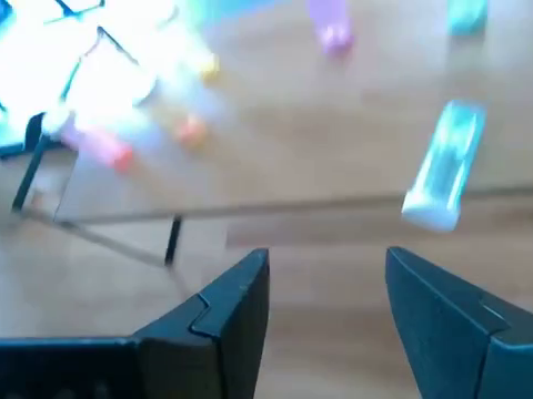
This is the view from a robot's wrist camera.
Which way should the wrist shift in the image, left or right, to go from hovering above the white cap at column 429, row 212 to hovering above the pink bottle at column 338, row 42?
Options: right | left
left
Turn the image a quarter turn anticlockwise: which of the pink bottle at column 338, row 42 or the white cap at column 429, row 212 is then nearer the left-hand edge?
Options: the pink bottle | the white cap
the pink bottle
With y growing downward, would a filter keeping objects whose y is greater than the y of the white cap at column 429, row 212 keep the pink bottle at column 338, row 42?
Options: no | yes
no
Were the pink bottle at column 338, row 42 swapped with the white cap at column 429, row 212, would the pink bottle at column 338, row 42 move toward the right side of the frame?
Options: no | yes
yes
